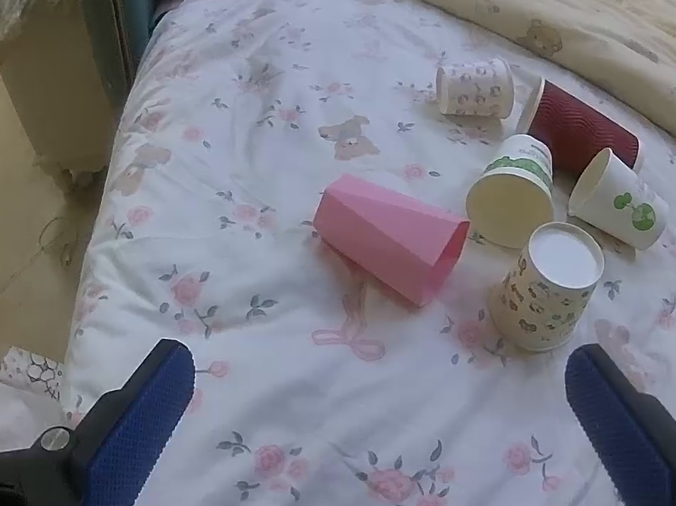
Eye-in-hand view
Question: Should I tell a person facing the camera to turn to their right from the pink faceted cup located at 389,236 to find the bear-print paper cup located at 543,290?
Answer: no

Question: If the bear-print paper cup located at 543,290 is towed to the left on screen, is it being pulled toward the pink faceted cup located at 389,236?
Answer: yes

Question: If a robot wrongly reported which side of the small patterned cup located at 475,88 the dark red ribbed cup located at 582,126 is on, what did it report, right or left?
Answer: left

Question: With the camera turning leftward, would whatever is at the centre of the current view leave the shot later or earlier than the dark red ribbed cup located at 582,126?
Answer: later

